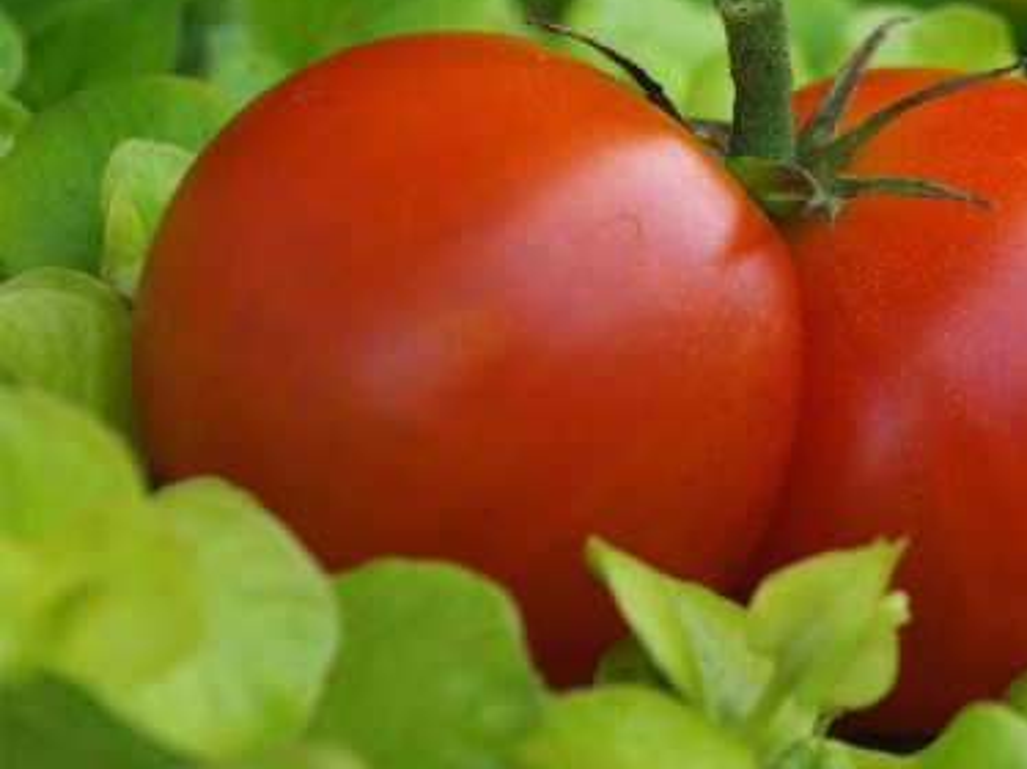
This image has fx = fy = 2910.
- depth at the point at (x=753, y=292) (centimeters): 17
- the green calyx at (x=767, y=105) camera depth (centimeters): 19
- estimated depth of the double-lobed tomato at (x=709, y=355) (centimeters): 17
